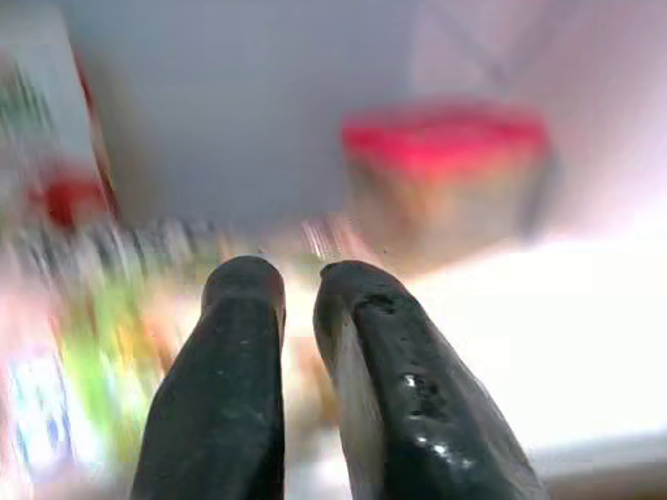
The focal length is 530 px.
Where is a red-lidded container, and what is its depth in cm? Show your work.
Position in the image: (448, 176)
Edge pixels: (351, 197), (545, 172)
Span in pixels = √((545 - 351)² + (197 - 172)²) = 196 px
Actual span ≈ 10.3 cm
Depth = focal length × actual span / span in pixels = 530 × 10.3 / 196 = 27.9 cm
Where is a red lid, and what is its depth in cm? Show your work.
Position in the image: (431, 140)
Edge pixels: (344, 143), (546, 135)
Span in pixels = √((546 - 344)² + (143 - 135)²) = 202 px
Actual span ≈ 10.3 cm
Depth = focal length × actual span / span in pixels = 530 × 10.3 / 202 = 27.0 cm
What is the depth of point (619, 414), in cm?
18.9
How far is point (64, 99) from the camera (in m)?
0.263
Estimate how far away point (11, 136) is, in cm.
25.4
